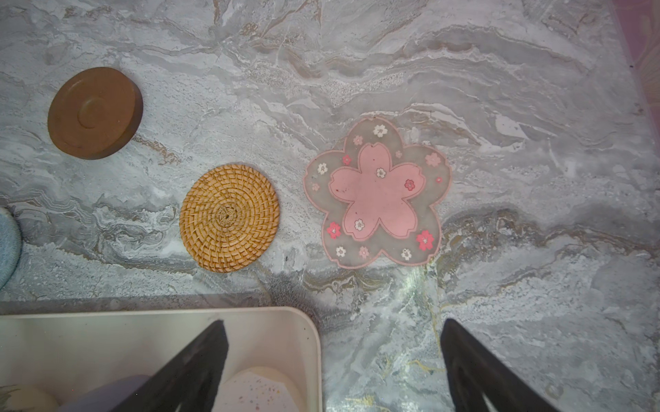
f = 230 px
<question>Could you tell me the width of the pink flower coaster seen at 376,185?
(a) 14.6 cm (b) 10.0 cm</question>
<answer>a</answer>
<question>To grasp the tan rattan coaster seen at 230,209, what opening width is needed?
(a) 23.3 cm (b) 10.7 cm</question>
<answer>b</answer>
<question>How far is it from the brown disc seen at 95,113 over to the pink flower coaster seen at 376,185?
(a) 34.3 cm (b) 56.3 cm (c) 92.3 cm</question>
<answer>a</answer>
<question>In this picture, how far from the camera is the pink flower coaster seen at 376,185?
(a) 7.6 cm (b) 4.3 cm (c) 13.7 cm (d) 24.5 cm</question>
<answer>d</answer>
